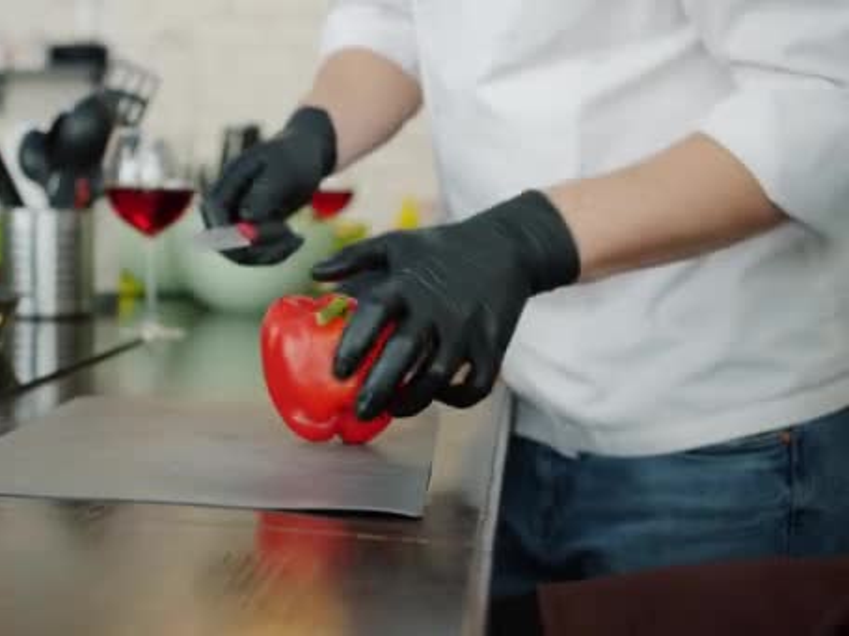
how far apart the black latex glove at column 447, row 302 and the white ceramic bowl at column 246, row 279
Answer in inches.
About 34.5 in.
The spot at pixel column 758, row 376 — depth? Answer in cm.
About 159.5 cm.
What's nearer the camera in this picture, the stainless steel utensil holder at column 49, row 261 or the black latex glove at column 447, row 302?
The black latex glove.
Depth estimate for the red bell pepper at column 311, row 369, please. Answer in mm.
About 1372 mm.
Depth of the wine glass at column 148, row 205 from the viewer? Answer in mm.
About 1956 mm.
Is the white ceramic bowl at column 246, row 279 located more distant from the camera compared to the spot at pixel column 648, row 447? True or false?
True.
